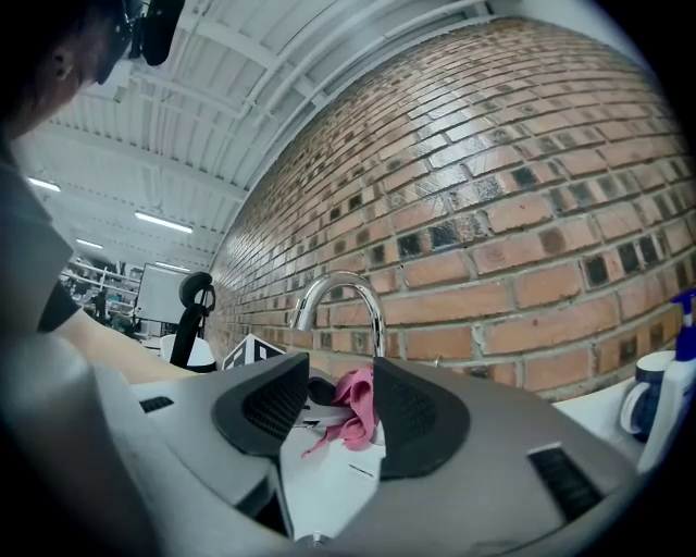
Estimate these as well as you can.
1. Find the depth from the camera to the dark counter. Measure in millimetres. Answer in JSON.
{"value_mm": null}
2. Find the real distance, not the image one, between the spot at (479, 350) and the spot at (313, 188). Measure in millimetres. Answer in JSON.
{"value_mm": 714}
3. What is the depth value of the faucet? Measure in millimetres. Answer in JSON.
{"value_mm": 198}
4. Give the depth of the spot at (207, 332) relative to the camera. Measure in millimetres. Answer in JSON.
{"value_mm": 2109}
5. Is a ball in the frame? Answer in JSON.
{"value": false}
